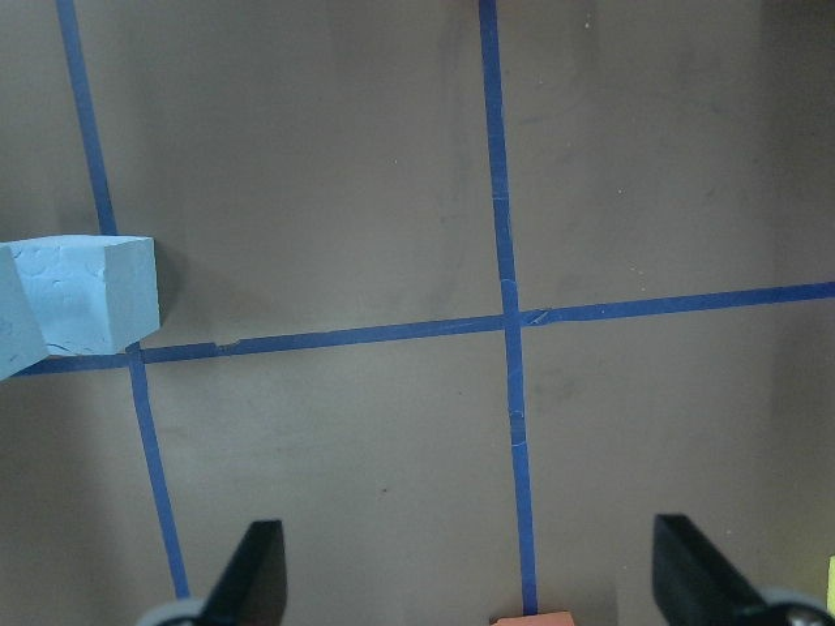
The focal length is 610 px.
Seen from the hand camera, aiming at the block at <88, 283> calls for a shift up.
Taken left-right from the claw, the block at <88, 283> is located 19.0cm to the left.
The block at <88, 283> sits 32.4cm from the camera.
